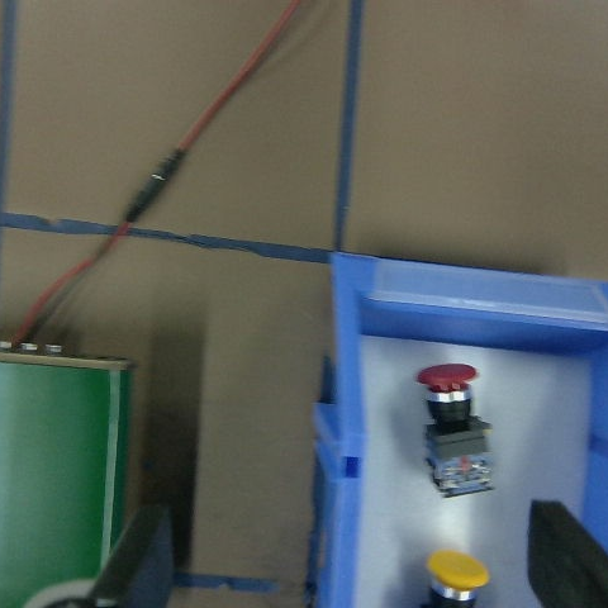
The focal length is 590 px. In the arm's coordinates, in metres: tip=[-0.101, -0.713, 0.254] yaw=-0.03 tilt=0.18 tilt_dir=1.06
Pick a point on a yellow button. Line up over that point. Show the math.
Yellow button: pixel (456, 569)
Spot straight below the gripper: (290, 405)
Gap right in the picture ≈ 0.101 m
Gap up in the picture ≈ -0.103 m
Picture right, in the arm's axes = (cos(yaw), sin(yaw)) = (cos(-0.03), sin(-0.03)) = (1.000, -0.030)
Picture up, in the arm's axes = (-sin(yaw), cos(yaw)) = (0.030, 1.000)
Move = gap right · picture right + gap up · picture up = 0.101 · (1.000, -0.030) + (-0.103) · (0.030, 1.000) = (0.098, -0.106) m
Goal = tip + move = (-0.101, -0.713) + (0.098, -0.106) = (-0.003, -0.819) m
Length of the move = √(0.098² + (-0.106)²) = 0.144 m
Lined up to begin with (within 0.02 m)? 0.144 ≥ 0.02, so no
